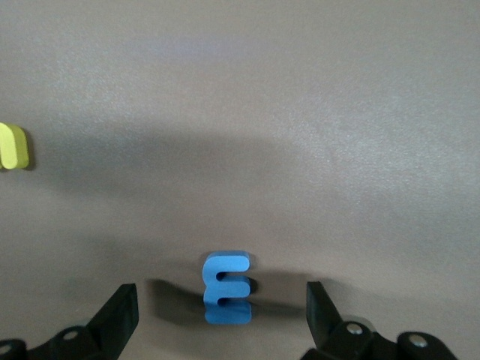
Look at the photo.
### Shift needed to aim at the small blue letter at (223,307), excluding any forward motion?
Right 0.002 metres, down 0.003 metres.

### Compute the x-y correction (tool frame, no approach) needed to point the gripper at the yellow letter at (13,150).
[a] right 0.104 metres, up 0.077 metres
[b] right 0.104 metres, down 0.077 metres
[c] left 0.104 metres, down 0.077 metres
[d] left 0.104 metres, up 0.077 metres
d

